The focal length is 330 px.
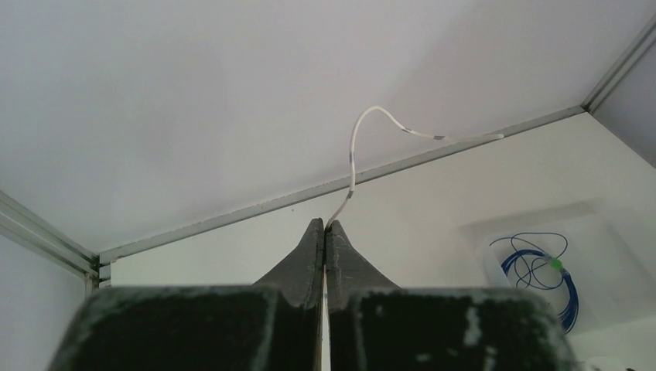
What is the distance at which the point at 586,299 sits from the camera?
1.817ft

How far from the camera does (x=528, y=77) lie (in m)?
0.67

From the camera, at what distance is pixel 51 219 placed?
0.50 metres

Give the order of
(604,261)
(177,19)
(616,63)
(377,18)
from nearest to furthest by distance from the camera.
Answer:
(177,19) < (377,18) < (604,261) < (616,63)

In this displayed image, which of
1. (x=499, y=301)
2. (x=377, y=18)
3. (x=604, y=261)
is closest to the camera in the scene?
(x=499, y=301)

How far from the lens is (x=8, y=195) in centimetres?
44.2

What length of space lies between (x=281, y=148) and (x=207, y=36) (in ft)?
0.73

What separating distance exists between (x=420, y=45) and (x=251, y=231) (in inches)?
17.03

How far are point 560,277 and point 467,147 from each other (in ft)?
1.04

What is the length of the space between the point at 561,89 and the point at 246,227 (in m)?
0.75

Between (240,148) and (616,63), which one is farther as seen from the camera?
(616,63)

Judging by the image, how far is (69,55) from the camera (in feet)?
1.10

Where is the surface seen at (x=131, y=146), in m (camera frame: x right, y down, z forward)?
(-0.270, -0.055, 0.450)

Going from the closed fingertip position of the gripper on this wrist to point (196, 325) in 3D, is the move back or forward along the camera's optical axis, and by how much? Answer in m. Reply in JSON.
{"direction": "back", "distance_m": 0.118}

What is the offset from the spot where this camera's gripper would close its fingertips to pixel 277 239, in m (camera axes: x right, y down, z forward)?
(-0.095, 0.081, 0.468)

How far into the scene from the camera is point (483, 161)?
2.379 feet

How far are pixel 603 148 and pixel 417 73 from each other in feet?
1.75

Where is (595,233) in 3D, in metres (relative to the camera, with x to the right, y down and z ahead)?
(0.504, 0.090, 0.624)

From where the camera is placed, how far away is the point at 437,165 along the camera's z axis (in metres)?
0.72

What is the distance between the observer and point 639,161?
2.385 ft

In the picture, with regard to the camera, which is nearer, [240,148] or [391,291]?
[391,291]

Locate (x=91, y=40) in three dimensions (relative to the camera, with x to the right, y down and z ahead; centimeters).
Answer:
(-24.1, -14.8, 33.4)

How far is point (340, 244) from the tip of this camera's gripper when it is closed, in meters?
0.04

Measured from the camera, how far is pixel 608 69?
75.8 cm

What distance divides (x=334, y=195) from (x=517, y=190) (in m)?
0.38

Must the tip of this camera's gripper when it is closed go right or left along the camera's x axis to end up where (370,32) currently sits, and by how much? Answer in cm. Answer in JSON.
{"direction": "right", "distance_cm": 5.6}

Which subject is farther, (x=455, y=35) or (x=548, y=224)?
(x=548, y=224)
